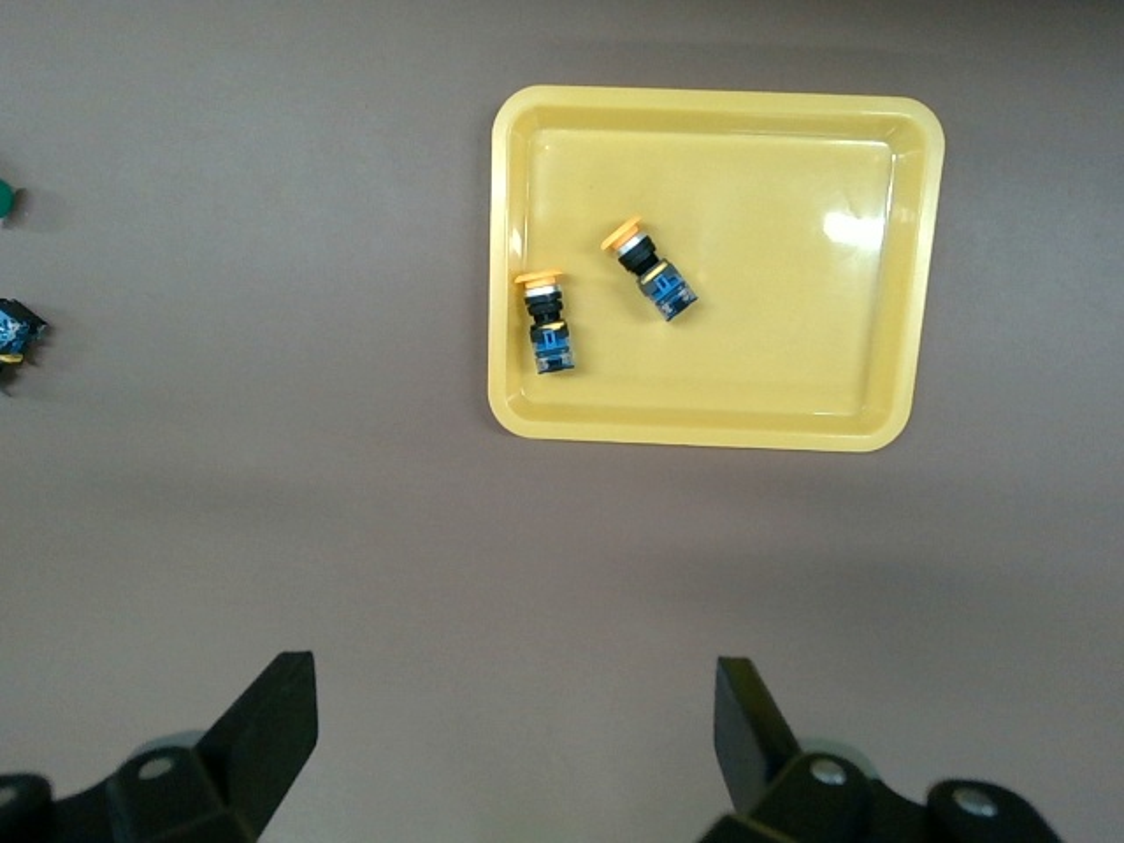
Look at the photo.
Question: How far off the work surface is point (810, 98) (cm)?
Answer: Measured up from the work surface, point (810, 98) is at 1.8 centimetres.

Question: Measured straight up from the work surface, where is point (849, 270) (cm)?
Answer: Measured up from the work surface, point (849, 270) is at 0.0 centimetres.

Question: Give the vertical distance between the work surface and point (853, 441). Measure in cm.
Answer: Point (853, 441) is 1.9 centimetres above the work surface.

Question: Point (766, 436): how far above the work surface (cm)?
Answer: Relative to the work surface, the height of point (766, 436) is 1.5 centimetres.

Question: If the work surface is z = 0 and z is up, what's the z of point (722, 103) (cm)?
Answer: Point (722, 103) is 1.9 centimetres above the work surface.

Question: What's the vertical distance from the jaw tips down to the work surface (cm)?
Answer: The fingertips are 40.8 centimetres off the work surface.

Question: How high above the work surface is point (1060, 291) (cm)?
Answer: Point (1060, 291) is 0.0 centimetres above the work surface.

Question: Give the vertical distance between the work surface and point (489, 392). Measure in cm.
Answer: Measured up from the work surface, point (489, 392) is at 1.9 centimetres.

